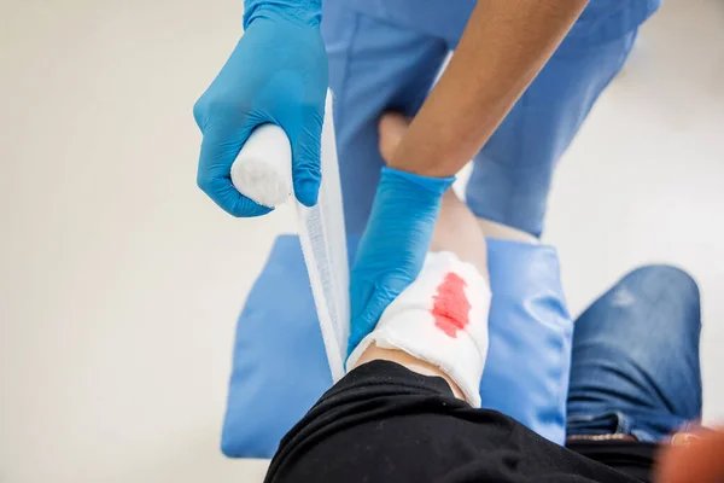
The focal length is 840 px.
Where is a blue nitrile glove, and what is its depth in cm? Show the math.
Pixel: (391, 245)
Endpoints: (348, 351), (420, 178)
Apparent size = √((420 − 348)² + (351 − 178)²) = 187 px
Real size ≈ 19.8 cm
Distance = focal length × real size / apparent size = 840 × 19.8 / 187 = 88.9 cm
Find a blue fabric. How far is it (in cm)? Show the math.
Pixel: (304, 368)
Endpoints: (234, 364), (570, 330)
Apparent size = √((570 − 234)² + (364 − 330)²) = 338 px
Real size ≈ 37.2 cm
Distance = focal length × real size / apparent size = 840 × 37.2 / 338 = 92.4 cm
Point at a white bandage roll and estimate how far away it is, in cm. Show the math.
Pixel: (311, 223)
Endpoints: (273, 124), (343, 376)
Apparent size = √((343 − 273)² + (376 − 124)²) = 262 px
Real size ≈ 23.5 cm
Distance = focal length × real size / apparent size = 840 × 23.5 / 262 = 75.3 cm
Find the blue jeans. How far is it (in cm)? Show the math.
Pixel: (637, 358)
Endpoints: (613, 432), (667, 267)
Apparent size = √((667 − 613)² + (432 − 267)²) = 174 px
Real size ≈ 20.0 cm
Distance = focal length × real size / apparent size = 840 × 20.0 / 174 = 96.6 cm
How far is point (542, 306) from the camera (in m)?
0.952
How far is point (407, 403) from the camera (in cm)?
66.5
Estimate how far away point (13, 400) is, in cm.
122.8
